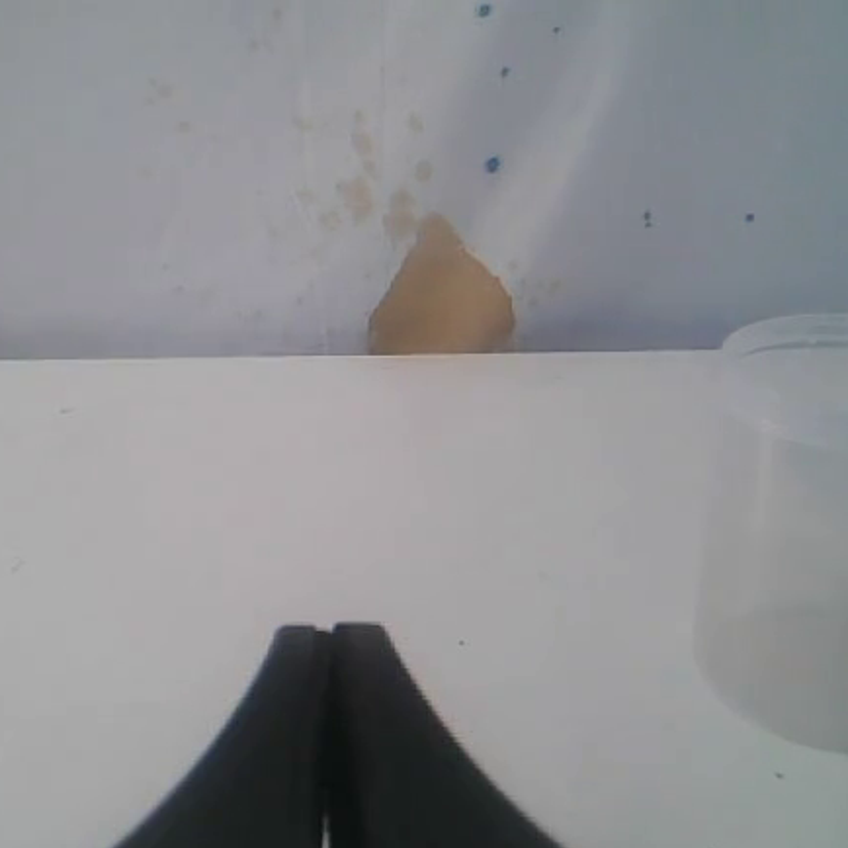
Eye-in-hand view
### Would a 20 in advance of the TCP along its approach vector fall short of the frosted cup?
No.

### Sideways distance, fingertips to the frosted cup?
6.6 in right.

